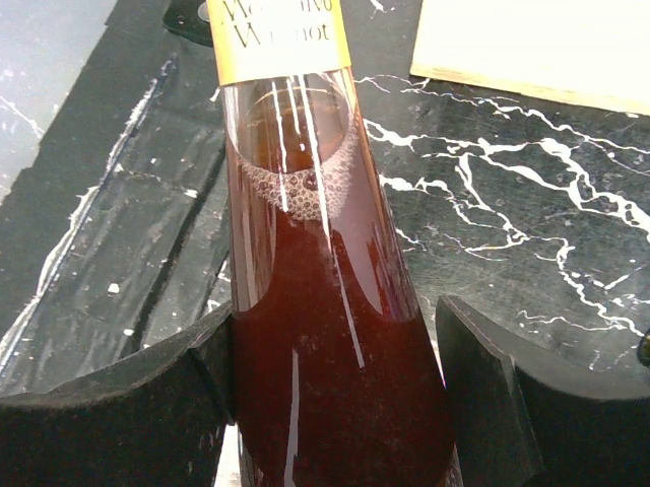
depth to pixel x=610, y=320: 25.7 cm
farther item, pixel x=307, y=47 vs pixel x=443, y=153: pixel x=443, y=153
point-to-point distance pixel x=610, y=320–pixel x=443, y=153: 14.9 cm
